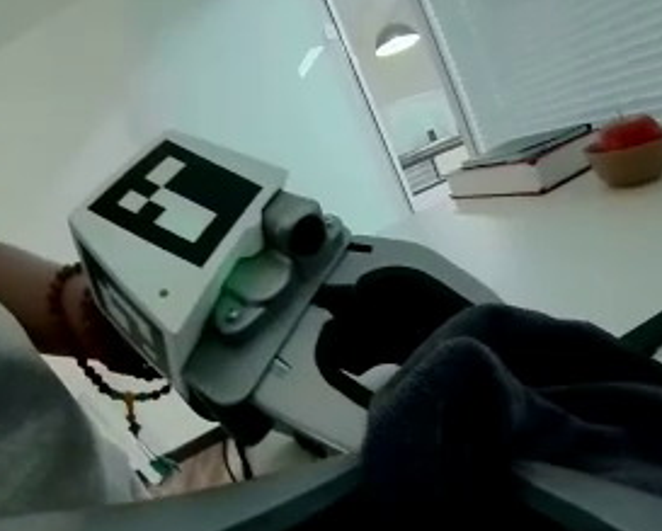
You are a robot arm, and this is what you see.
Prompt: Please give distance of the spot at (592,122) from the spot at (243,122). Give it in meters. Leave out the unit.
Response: 1.620

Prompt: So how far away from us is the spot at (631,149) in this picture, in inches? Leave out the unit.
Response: 11.6

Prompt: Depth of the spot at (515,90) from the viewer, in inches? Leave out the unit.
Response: 30.1

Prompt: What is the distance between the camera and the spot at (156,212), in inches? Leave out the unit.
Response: 5.7

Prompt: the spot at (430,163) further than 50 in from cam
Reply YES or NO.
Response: YES.

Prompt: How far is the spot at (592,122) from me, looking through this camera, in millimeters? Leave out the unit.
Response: 578

